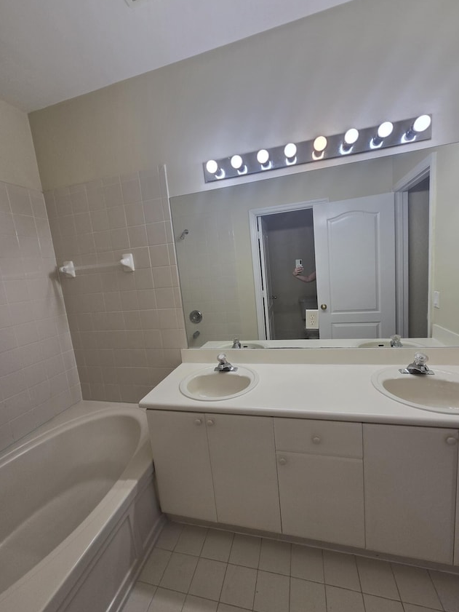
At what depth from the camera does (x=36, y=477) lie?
1398 mm

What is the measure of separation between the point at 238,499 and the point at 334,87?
194 cm

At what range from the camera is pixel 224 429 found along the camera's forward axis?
1105 millimetres

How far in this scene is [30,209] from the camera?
1612 mm

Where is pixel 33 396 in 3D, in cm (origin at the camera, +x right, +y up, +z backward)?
(-120, -55, -157)

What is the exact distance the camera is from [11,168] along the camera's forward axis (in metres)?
1.52

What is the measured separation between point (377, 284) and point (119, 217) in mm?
1520

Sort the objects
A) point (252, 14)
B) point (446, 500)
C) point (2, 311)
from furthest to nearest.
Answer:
point (2, 311)
point (252, 14)
point (446, 500)

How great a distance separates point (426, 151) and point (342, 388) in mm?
1117

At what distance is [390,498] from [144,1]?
218cm

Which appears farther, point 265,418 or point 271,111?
point 271,111

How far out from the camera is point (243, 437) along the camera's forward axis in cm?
109

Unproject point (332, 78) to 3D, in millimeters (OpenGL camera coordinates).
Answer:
(482, 1062, -1203)

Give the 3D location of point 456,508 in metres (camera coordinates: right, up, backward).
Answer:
(0.81, -0.73, -0.92)

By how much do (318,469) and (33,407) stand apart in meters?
1.65

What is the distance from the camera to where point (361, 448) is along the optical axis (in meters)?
0.96

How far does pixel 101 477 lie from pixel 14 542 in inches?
16.8

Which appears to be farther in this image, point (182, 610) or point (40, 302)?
point (40, 302)

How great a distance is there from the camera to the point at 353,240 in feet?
4.25

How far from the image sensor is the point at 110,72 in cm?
139

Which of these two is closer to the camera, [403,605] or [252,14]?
[403,605]

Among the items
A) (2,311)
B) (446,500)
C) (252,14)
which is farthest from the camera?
(2,311)

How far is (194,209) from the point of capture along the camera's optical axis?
58.6 inches
